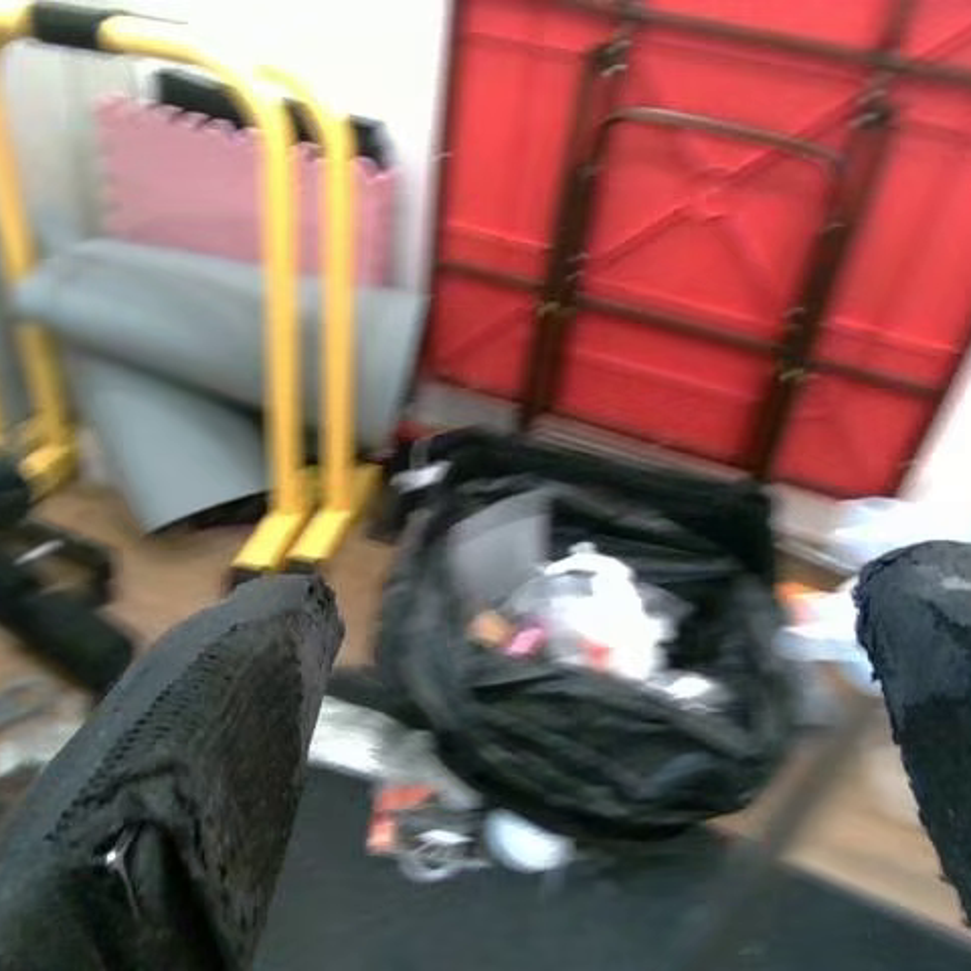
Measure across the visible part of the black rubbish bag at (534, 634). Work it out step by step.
Physical span ≈ 46.5 cm
Endpoints: (383, 606), (787, 682)
Span in the image = sqrt((787 - 383)^2 + (682 - 606)^2) = 411 px
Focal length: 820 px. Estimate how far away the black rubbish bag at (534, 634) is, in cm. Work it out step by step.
Distance from the camera = focal length * physical span / span in the image = 820 * 46.5 / 411 = 92.8 cm
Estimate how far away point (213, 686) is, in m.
0.072
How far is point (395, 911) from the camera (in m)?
0.888
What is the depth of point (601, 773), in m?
0.907
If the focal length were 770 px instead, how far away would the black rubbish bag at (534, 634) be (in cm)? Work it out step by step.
Distance from the camera = focal length * physical span / span in the image = 770 * 46.5 / 411 = 87.1 cm
